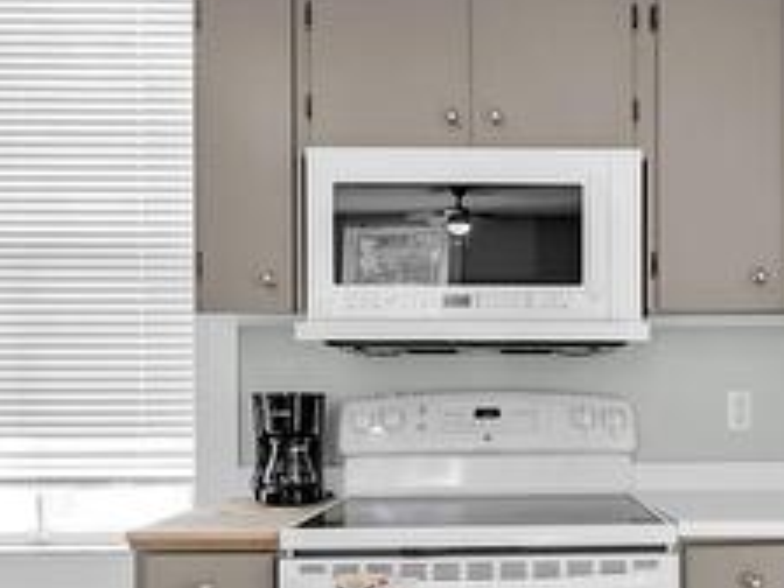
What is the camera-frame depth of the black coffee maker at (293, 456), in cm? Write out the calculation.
Edge pixels: (287, 391), (287, 507)
Physical span across the view ~ 27.8 cm
Span in the image = 507 - 391 = 116 px
Focal length ~ 1150 px
Distance from the camera = focal length * physical span / span in the image = 1150 * 27.8 / 116 = 275.6 cm
